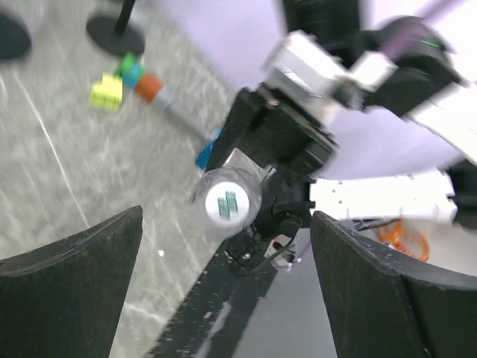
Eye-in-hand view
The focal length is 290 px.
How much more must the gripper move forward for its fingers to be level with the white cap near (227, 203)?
29 mm
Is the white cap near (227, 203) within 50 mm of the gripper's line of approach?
yes
